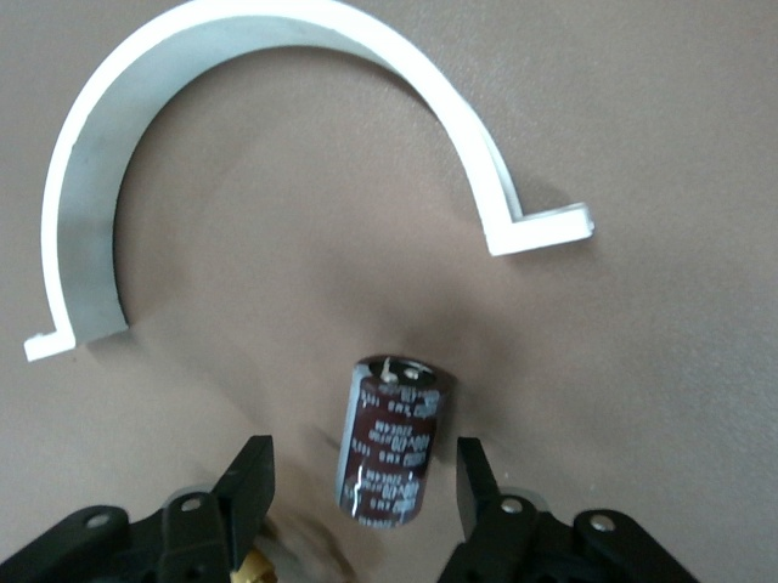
How broad is the electrolytic capacitor, in mm? Number only.
Answer:
27
From the camera's point of view, is the electrolytic capacitor or the white curved clip farther away?
Answer:
white curved clip
